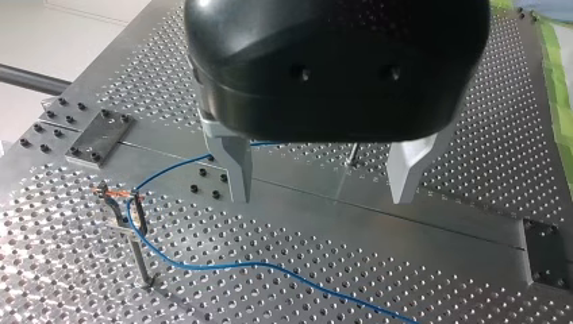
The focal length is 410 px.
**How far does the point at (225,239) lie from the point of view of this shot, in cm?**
50.3 centimetres or so.

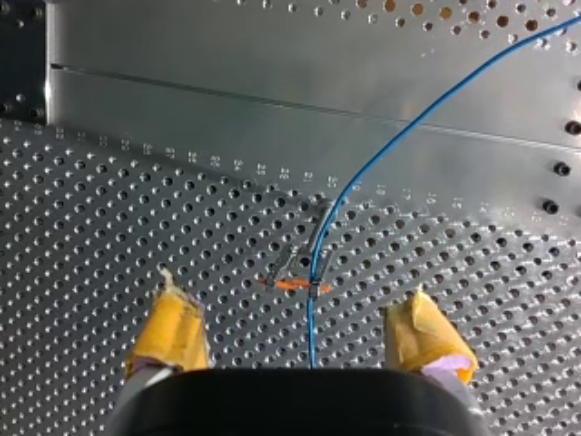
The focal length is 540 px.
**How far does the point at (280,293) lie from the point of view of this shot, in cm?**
48.1 centimetres or so.

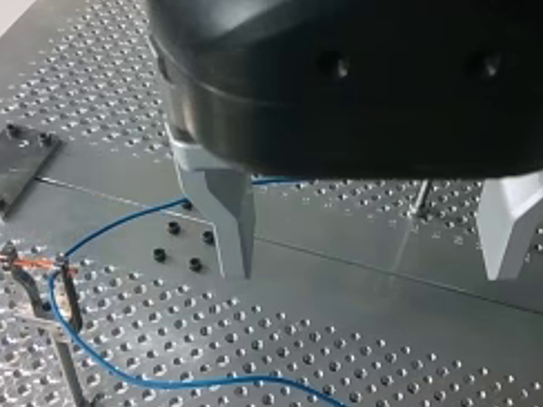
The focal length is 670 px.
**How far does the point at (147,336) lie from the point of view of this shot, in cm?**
50.2 centimetres or so.

